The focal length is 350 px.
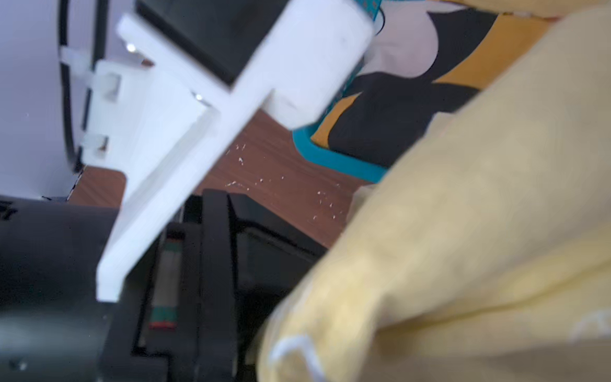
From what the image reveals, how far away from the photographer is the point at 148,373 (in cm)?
7.2

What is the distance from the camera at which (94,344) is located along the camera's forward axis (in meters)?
0.092

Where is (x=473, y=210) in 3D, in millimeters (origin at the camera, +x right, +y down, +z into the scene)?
(30, 3, 71)

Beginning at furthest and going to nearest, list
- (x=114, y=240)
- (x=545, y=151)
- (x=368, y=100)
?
(x=368, y=100) > (x=114, y=240) > (x=545, y=151)

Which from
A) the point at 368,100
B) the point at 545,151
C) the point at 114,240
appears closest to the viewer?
the point at 545,151

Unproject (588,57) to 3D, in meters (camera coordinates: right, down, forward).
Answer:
(0.049, -0.022, 0.070)

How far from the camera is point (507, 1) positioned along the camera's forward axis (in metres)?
0.348

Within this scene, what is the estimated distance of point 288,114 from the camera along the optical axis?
8.3cm

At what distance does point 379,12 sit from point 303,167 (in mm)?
171

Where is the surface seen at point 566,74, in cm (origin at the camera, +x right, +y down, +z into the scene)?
(4.6, -1.9, 7.0)

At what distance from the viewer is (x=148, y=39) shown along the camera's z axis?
0.070 m

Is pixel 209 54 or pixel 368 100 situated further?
pixel 368 100

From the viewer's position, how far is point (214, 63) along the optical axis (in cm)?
7.4

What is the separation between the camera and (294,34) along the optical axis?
7.6 cm

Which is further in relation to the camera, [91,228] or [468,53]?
[468,53]

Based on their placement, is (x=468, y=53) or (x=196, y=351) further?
(x=468, y=53)

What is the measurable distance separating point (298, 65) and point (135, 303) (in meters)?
0.066

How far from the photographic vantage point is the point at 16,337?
8.6 centimetres

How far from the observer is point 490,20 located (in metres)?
0.339

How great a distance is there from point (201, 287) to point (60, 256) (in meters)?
0.044

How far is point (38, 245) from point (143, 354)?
48mm

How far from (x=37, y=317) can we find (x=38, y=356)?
0.011 m

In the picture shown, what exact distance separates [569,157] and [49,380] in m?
0.135
